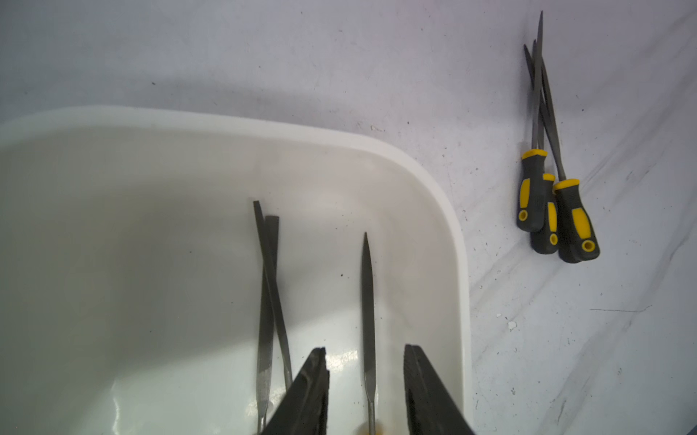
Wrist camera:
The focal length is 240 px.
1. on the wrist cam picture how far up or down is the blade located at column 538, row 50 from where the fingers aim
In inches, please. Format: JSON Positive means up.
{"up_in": 4.5}
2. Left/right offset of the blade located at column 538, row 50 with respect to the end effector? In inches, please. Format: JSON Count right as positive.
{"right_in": 6.2}
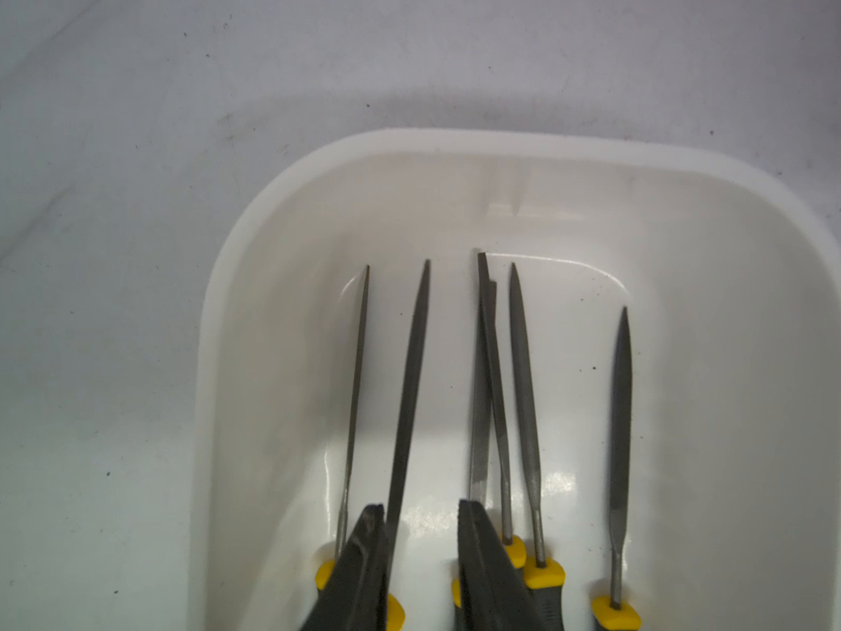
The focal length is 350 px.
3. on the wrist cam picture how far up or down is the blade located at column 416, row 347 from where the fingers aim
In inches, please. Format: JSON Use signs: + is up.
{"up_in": 0.4}
